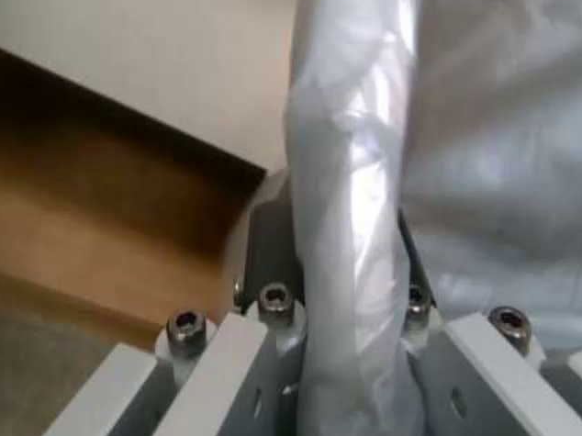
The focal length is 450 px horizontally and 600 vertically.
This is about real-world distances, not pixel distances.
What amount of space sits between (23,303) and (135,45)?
309mm

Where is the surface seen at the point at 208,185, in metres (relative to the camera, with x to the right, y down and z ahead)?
(-0.114, -0.034, 0.623)

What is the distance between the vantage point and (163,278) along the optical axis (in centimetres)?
52.4

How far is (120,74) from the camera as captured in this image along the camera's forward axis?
302 millimetres

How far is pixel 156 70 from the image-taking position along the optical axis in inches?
11.86

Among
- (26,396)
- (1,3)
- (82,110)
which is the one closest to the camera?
(1,3)

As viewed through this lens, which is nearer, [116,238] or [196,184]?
[116,238]

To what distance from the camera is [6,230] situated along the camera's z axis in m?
0.465

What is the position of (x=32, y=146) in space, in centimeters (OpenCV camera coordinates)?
(-30.9, -6.4, 52.5)

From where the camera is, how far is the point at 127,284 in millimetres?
501

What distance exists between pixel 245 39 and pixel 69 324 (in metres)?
0.356

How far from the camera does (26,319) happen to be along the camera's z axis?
49.6 centimetres

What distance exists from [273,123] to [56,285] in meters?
0.288

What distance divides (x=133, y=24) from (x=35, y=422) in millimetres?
347

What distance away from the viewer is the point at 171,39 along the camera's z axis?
289mm

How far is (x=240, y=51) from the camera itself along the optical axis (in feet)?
0.971

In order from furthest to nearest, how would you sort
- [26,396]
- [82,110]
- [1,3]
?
1. [82,110]
2. [26,396]
3. [1,3]

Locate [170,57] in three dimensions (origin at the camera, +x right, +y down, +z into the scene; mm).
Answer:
(-81, -81, 296)

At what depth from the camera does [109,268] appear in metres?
0.500

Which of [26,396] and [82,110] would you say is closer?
[26,396]

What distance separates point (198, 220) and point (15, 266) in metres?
0.213

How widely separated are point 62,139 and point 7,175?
0.249ft
